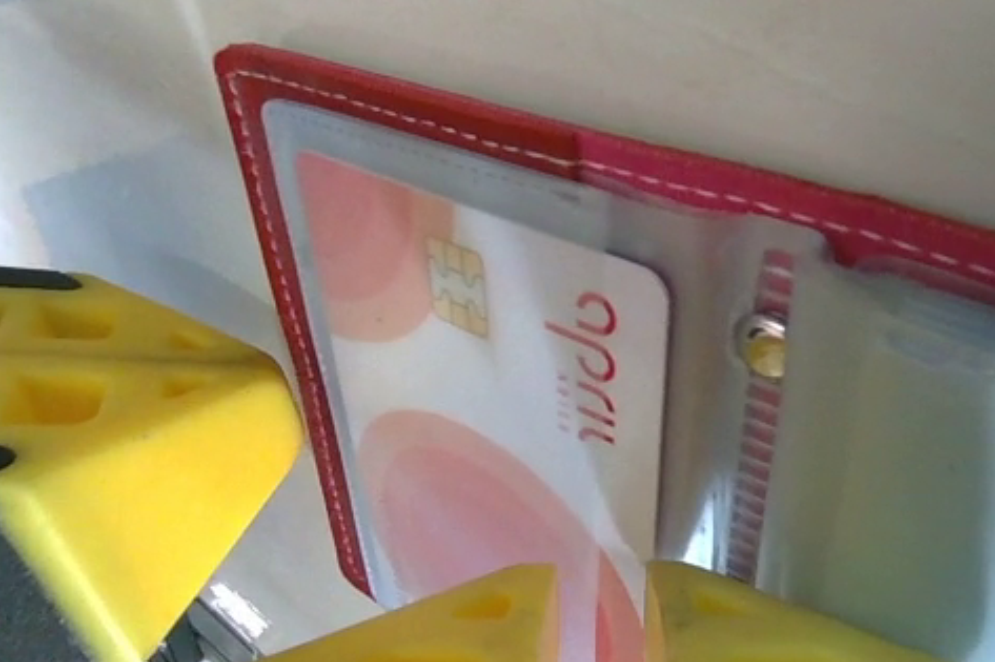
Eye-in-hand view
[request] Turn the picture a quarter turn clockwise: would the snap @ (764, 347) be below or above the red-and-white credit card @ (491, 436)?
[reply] below
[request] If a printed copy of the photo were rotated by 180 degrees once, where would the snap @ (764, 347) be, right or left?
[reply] left
